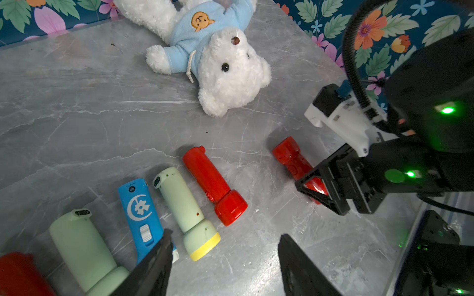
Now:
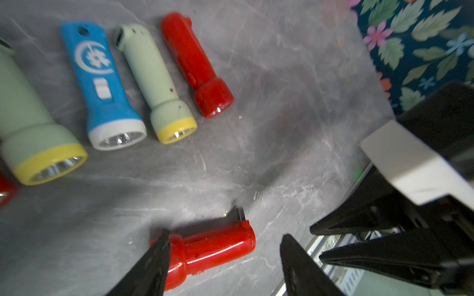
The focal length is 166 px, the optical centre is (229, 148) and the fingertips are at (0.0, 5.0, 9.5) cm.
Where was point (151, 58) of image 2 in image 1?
[179, 192]
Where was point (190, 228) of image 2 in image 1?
out of view
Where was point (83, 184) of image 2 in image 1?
out of view
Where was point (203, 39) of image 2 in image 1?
[215, 152]
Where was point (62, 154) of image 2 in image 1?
out of view
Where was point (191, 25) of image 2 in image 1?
[204, 152]
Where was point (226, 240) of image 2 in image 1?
out of view
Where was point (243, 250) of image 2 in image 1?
out of view
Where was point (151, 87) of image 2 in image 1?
[182, 217]
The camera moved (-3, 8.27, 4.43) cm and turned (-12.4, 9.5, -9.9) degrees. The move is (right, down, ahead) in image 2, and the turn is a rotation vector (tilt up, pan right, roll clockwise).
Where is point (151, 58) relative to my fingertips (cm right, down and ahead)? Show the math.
Same point in image 1: (179, 192)
Lens distortion: small, but non-square pixels can throw off triangulation
Depth by eye: about 17.7 cm
Right of the camera: about -8.3 cm
Down from the camera: about -9.1 cm
Offset = (right, down, depth) - fingertips = (-8.3, -9.1, 17.7) - (0.0, 5.0, 9.5) = (-8.3, -14.1, 8.2) cm
Between the fingers? no
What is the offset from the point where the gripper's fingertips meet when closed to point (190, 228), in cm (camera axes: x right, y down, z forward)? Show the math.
Same point in image 1: out of view, so can't triangulate
Depth by eye: about 20.5 cm
Right of the camera: about -4.7 cm
Down from the camera: about 9.2 cm
Offset = (right, down, depth) - fingertips = (-4.7, 9.2, 20.5) - (0.0, 5.0, 9.5) = (-4.7, 4.2, 11.0) cm
Between the fingers? no
